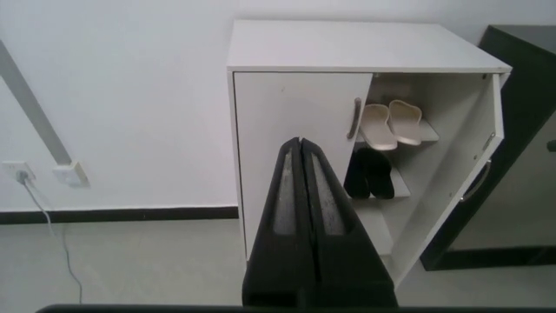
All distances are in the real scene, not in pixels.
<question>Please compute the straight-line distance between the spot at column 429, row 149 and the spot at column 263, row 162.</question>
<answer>The distance separating the spot at column 429, row 149 and the spot at column 263, row 162 is roughly 17.8 inches.</answer>
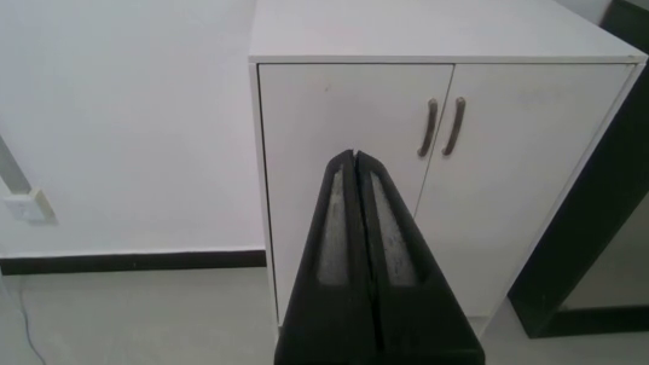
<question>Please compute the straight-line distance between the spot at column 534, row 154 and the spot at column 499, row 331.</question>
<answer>The distance separating the spot at column 534, row 154 and the spot at column 499, row 331 is roughly 25.9 inches.</answer>
